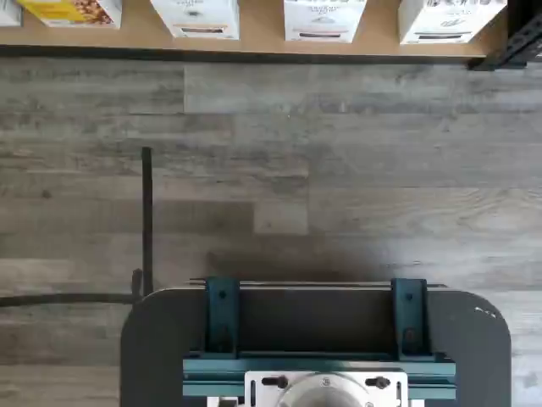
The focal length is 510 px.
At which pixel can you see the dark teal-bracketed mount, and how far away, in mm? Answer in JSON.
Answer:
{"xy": [314, 339], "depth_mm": 662}

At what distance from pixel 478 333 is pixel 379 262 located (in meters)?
0.332

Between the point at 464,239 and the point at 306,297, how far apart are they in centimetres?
44.9

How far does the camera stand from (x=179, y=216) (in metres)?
0.992

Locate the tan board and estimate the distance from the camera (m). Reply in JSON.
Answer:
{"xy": [255, 42], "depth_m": 0.923}

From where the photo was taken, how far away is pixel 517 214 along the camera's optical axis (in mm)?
975

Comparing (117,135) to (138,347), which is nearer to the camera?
(138,347)

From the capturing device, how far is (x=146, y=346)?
2.197ft

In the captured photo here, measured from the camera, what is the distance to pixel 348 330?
660 millimetres

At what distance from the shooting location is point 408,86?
3.235 ft

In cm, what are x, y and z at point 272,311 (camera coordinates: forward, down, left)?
(66.5, 12.9, 0.8)

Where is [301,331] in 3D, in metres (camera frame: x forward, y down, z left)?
(0.663, 0.154, -0.031)

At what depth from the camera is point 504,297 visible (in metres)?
0.972

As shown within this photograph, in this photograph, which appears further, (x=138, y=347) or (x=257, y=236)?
(x=257, y=236)

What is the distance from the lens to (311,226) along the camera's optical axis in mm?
982

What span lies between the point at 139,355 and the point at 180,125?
0.483m

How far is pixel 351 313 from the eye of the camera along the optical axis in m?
0.661

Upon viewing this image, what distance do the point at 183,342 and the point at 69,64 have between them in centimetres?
63.6
